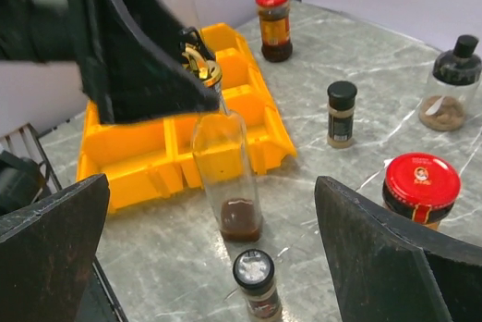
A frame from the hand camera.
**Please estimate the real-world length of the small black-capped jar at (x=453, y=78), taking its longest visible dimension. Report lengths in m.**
About 0.146 metres, I think.

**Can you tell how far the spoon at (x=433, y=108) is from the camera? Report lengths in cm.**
It's 55.0 centimetres away.

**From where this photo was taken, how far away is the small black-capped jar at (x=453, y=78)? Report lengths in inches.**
19.4 inches from the camera.

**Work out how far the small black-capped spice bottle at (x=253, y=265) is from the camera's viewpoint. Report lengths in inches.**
It's 13.9 inches away.

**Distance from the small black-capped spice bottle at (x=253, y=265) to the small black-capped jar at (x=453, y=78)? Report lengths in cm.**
Approximately 38.1 centimetres.

